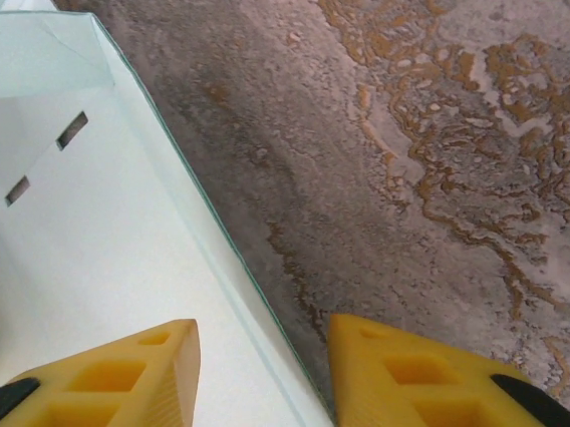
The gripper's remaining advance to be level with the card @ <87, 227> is 62 millimetres.
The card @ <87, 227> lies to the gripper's left.
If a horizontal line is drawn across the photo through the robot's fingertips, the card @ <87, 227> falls above it.
